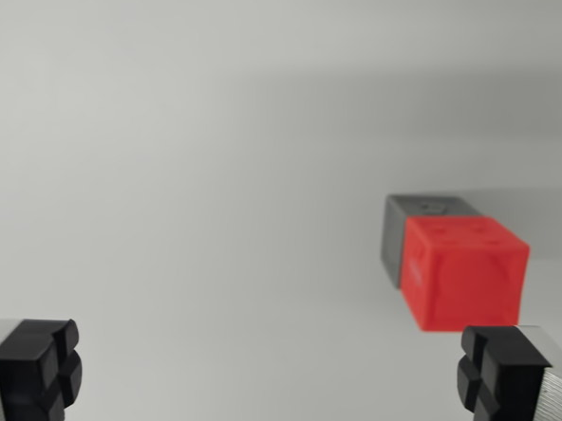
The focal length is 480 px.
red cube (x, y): (465,274)
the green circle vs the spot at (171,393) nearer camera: not found
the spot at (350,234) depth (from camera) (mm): 374
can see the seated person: no
